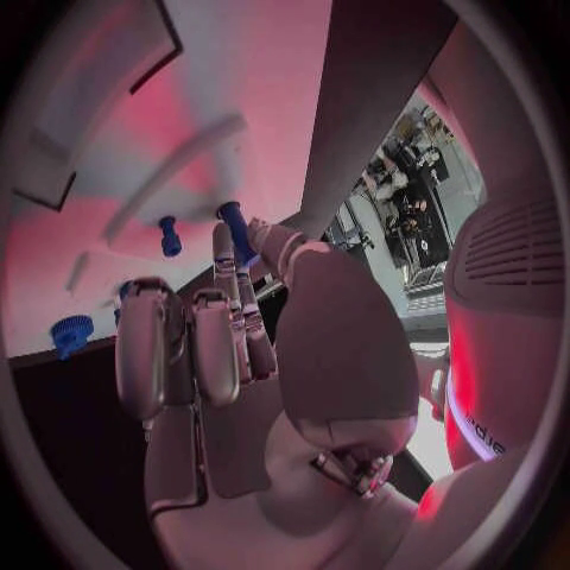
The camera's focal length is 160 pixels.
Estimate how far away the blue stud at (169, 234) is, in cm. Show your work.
Physical size ≈ 2.3 cm
Edges: (168, 216), (172, 255)
Size in the image = √((172 − 168)² + (255 − 216)²) = 39 px
Distance = focal length × physical size ÷ size in the image = 160 × 2.3 ÷ 39 = 9.4 cm
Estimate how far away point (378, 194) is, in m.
2.111
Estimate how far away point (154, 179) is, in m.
0.064
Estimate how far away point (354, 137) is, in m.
0.129
